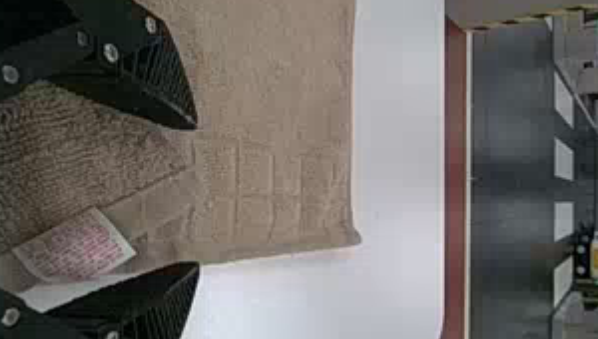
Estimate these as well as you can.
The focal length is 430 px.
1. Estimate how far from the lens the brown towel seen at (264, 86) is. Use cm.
About 28.4 centimetres from the camera.
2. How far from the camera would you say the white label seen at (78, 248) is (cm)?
The depth is 20.0 centimetres.
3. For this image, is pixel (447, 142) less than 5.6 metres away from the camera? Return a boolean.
True
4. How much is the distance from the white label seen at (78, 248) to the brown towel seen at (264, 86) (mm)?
The distance is about 142 millimetres.
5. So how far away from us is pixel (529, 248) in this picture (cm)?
It's roughly 439.5 centimetres from the lens.
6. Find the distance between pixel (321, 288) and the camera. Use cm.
The depth is 32.9 centimetres.
